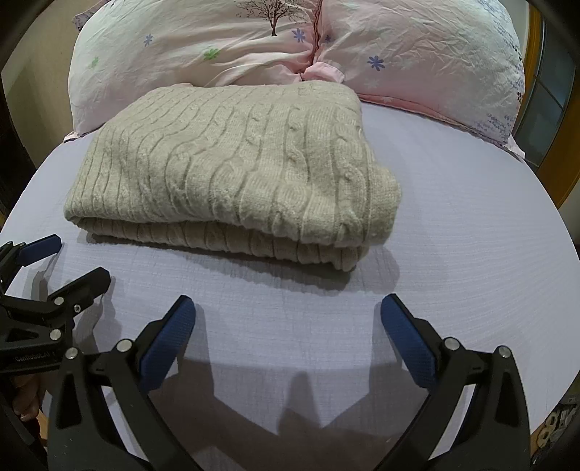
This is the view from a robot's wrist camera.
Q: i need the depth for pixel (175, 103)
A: 150 mm
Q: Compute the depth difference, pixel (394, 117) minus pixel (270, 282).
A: 142 mm
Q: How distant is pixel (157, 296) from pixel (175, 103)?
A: 157 mm
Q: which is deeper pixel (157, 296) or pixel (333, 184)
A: pixel (157, 296)
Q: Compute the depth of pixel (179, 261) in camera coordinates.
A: 130 mm
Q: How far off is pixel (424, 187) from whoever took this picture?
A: 175 mm
